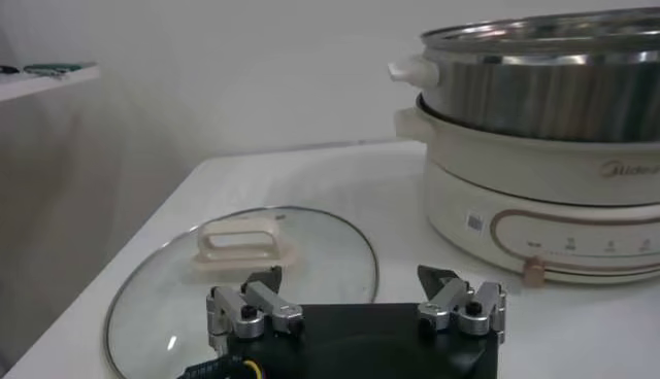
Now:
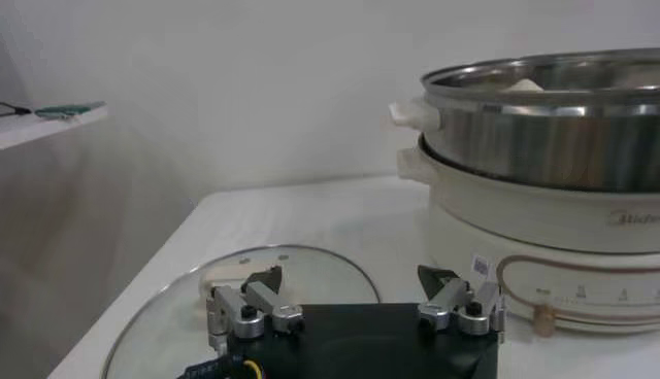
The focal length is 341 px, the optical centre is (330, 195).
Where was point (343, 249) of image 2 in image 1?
[340, 210]
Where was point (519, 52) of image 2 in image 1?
[522, 14]
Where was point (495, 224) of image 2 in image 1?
[490, 178]
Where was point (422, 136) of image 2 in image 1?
[420, 97]
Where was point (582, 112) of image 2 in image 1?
[582, 61]
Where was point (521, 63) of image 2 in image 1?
[522, 24]
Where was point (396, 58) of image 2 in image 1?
[396, 19]
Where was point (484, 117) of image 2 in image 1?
[483, 70]
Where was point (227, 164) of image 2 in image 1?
[223, 129]
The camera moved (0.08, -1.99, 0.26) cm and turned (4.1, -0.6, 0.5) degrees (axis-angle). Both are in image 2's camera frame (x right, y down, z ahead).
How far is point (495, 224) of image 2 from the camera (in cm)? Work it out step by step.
Same point in image 1: (490, 178)
Lens distortion: small
With the camera's turn undone = (490, 178) rotated by (-4.1, 0.6, -0.5) degrees = (494, 201)
Disparity in y = 201 - 224 = -23 px
Pixels from centre = 201 - 195 = 6 px
Depth = (focal length * move down - pixels from centre * move ahead) / disparity = (341 * (-1.99) - 6 * 0.26) / (-23) = (-678.59 - 1.56) / (-23) = -680.15 / (-23) = 29.6 cm
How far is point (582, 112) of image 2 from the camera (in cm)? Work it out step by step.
Same point in image 1: (582, 61)
Lens distortion: small
With the camera's turn undone = (582, 61) rotated by (-4.1, 0.6, -0.5) degrees = (580, 85)
Disparity in y = 85 - 112 = -27 px
Pixels from centre = 85 - 195 = -110 px
Depth = (focal length * move down - pixels from centre * move ahead) / disparity = (341 * (-1.99) - (-110) * 0.26) / (-27) = (-678.59 - (-28.6)) / (-27) = -649.99 / (-27) = 24.1 cm
